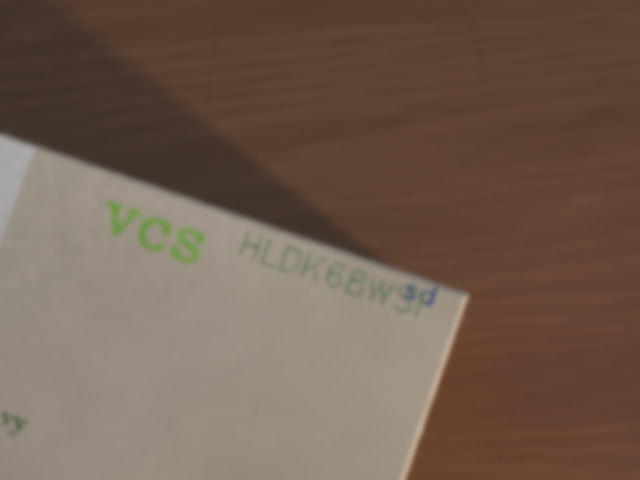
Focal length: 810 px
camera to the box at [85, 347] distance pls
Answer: ~16 centimetres.
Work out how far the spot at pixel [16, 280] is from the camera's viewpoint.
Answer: ~16 centimetres.
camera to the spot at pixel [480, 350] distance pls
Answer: ~23 centimetres.
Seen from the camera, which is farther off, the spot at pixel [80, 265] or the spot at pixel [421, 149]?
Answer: The spot at pixel [421, 149].
